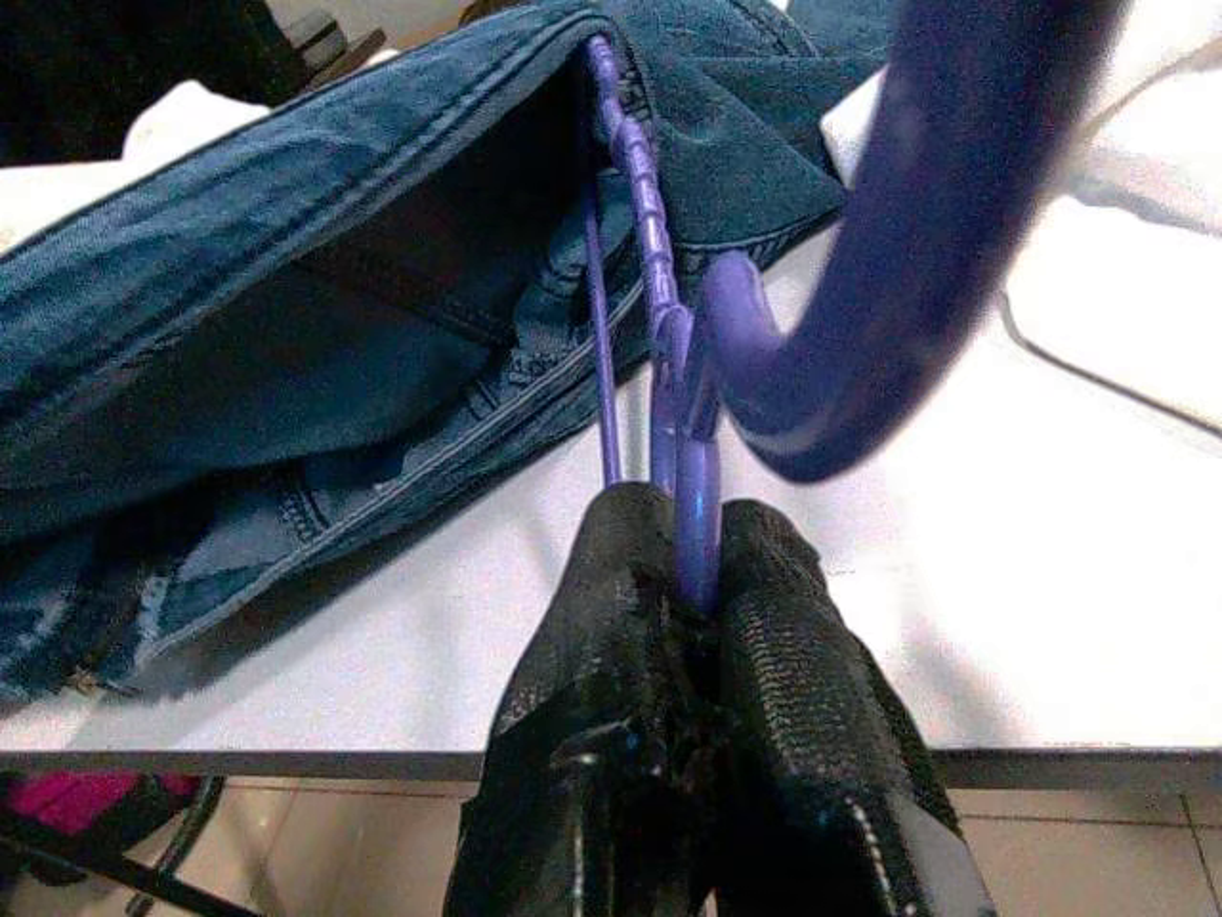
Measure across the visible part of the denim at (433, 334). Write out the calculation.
Physical span: about 12.0 cm
Edges: (309, 95), (506, 473)
Span in pixels = sqrt((506 - 309)^2 + (473 - 95)^2) = 426 px
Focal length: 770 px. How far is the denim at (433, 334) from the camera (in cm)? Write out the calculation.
Distance = focal length * physical span / span in pixels = 770 * 12.0 / 426 = 21.7 cm
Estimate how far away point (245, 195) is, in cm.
16.4
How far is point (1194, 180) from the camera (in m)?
0.182
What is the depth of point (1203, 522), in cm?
14.9
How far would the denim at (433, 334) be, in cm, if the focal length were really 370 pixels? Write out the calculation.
Distance = focal length * physical span / span in pixels = 370 * 12.0 / 426 = 10.4 cm
